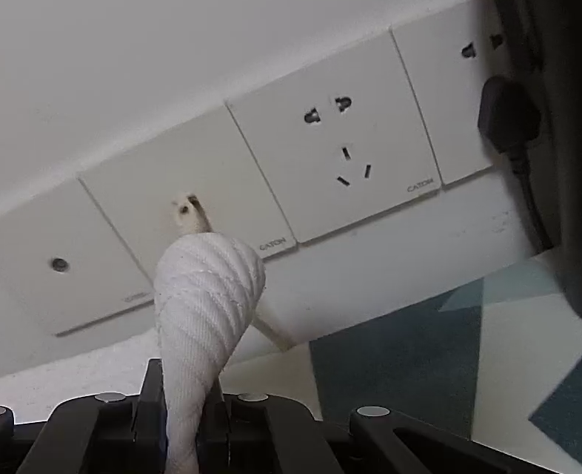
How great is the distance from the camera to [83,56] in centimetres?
24.2

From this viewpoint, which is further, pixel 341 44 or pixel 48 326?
pixel 48 326

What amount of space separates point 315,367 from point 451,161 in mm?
140

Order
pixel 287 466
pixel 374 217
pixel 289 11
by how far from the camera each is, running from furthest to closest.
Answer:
1. pixel 374 217
2. pixel 289 11
3. pixel 287 466

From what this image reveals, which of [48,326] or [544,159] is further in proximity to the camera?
[48,326]

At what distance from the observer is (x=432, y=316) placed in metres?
0.313

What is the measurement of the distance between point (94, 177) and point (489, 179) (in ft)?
0.704

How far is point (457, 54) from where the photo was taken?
25.4 cm

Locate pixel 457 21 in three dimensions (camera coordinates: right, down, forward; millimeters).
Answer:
(83, -102, 245)

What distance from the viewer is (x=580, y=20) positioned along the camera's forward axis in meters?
0.164

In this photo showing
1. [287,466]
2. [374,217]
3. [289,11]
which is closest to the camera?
[287,466]

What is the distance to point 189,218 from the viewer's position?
283 millimetres

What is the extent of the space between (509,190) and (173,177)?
18.8cm

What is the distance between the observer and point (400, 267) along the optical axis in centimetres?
32.1

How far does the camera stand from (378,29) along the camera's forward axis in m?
0.248

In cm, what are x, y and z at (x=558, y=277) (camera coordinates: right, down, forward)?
(15.6, 2.3, 29.4)

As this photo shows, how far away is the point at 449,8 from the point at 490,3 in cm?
2.2

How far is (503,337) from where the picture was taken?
0.281 meters

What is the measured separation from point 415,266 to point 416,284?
0.041 ft

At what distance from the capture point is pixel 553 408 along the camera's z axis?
9.33 inches

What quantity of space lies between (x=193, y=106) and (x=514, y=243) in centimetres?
20.3

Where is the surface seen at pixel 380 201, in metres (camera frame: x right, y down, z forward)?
(0.048, -0.019, 0.296)

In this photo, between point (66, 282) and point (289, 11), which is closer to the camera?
point (289, 11)
